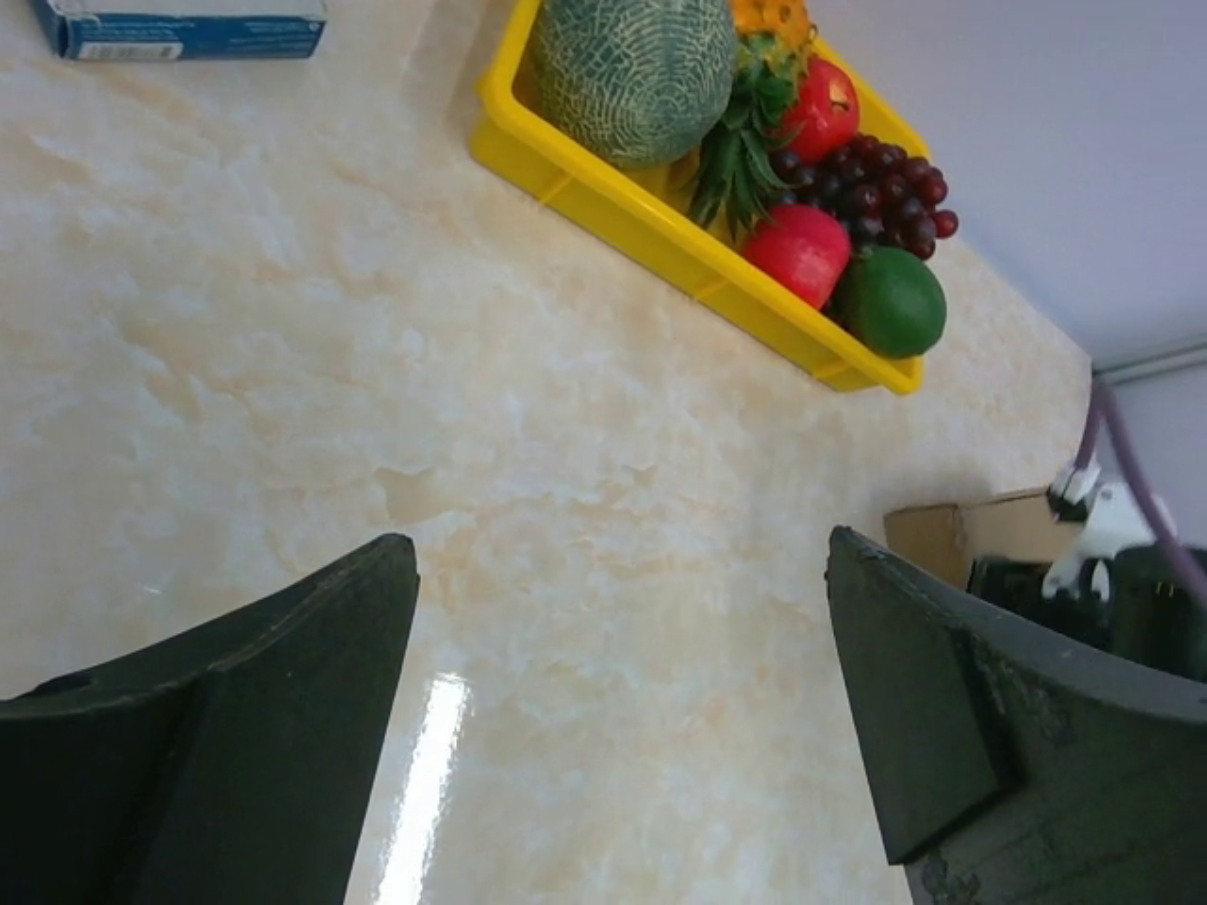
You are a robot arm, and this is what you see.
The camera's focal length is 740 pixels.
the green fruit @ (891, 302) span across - 79 mm
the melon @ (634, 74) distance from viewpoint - 381 mm
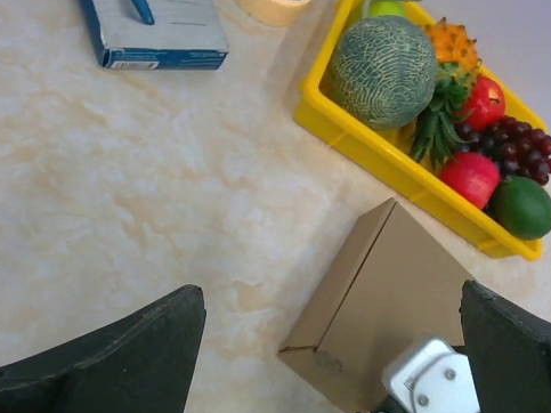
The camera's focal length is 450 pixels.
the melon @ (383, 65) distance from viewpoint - 436 mm
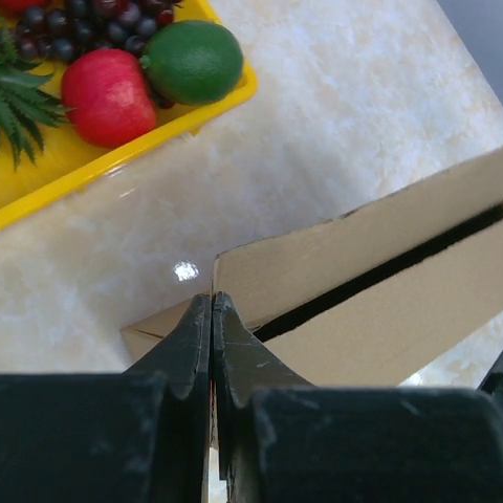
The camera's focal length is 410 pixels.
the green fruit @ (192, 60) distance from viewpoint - 300 mm
